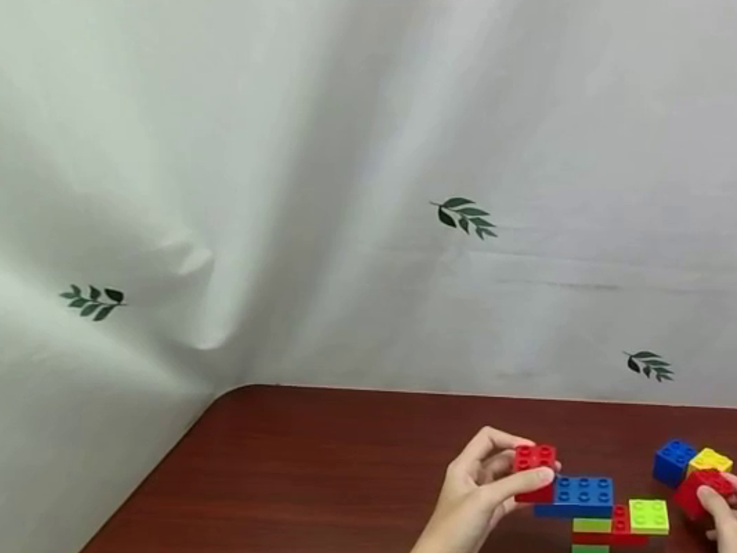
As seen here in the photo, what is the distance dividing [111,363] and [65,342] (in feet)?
0.193

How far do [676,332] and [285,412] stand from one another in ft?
1.545

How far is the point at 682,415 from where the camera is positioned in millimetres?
628

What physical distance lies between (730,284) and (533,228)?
8.30 inches

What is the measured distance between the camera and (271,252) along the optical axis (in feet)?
2.338

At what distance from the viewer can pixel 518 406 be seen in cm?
68.2

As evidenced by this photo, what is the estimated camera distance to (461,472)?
48.1cm

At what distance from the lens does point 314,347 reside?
30.59 inches

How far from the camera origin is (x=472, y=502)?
0.445m

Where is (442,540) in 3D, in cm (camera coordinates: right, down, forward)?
(4.8, 20.6, 44.0)

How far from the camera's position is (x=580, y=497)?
18.58 inches

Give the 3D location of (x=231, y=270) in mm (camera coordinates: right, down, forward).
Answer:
(-131, -5, 724)

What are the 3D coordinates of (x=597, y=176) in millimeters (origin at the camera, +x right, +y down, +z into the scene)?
(201, -103, 557)

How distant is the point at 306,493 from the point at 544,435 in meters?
0.247

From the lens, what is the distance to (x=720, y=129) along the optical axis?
0.495m

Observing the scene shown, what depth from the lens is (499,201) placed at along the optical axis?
0.604 metres
